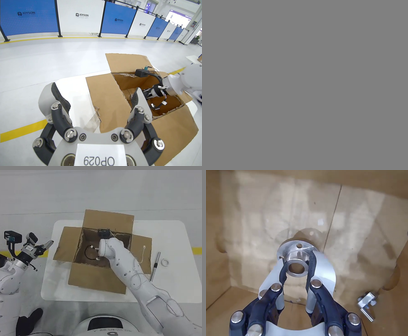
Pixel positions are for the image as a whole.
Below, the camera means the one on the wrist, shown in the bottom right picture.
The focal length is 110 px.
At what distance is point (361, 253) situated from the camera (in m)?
0.177

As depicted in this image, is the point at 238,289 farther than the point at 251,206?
Yes

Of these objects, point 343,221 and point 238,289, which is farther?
point 238,289

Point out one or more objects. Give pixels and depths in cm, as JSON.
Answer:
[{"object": "metal flange", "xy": [297, 249], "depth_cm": 14.1}]

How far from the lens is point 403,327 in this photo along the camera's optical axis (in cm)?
13.4

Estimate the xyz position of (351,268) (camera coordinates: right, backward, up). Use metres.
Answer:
(0.073, -0.187, -0.026)

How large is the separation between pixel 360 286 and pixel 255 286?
20.9 cm

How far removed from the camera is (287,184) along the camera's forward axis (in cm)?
14.9

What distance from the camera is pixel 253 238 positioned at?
183 millimetres

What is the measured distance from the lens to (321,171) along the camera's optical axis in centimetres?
11.5

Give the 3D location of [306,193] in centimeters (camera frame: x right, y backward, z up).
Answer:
(-0.2, -15.1, 8.2)

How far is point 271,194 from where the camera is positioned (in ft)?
0.510

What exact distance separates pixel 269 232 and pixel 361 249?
150 mm

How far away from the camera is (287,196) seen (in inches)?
6.08

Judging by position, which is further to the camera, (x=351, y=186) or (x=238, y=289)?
(x=238, y=289)

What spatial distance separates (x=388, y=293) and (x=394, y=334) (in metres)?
0.060

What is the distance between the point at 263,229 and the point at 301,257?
90 mm

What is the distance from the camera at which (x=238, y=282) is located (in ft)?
0.731
